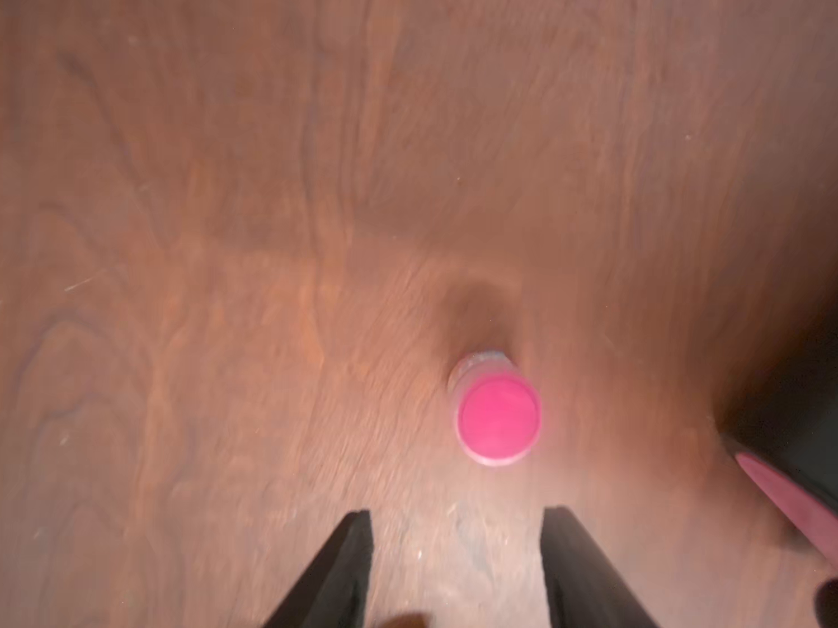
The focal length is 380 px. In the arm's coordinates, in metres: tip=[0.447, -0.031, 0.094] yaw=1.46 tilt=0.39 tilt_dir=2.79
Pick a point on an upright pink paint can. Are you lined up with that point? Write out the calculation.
Upright pink paint can: pixel (497, 419)
Going straight down, the gripper lands at: (445, 408)
Offset right in the image ≈ 0.017 m
Offset up in the image ≈ 0.007 m, after correcting for the viewing angle (in raw pixels, the point is below the landing spot)
Image right, in the arm's axes = (cos(yaw), sin(yaw)) = (cos(1.46), sin(1.46)) = (0.111, 0.994)
Image up, in the arm's axes = (-sin(yaw), cos(yaw)) = (-0.994, 0.111)
Move = offset right * image right + offset up * image up = 0.017 * (0.111, 0.994) + 0.007 * (-0.994, 0.111) = (-0.005, 0.018) m
Goal = tip + move = (0.447, -0.031) + (-0.005, 0.018) = (0.442, -0.013) m
Length of the move = sqrt((-0.005)^2 + 0.018^2) = 0.019 m
Lined up (within 0.02 m)? 0.019 < 0.02, so yes
